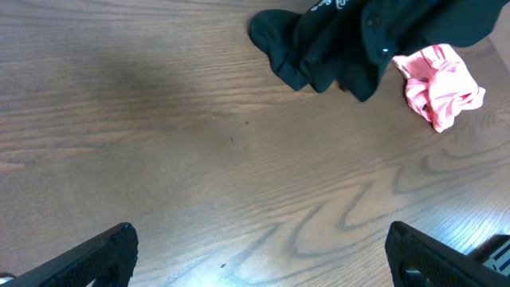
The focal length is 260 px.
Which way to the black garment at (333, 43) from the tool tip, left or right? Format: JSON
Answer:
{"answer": "right"}
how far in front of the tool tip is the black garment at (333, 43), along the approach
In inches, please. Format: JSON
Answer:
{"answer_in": 14.8}
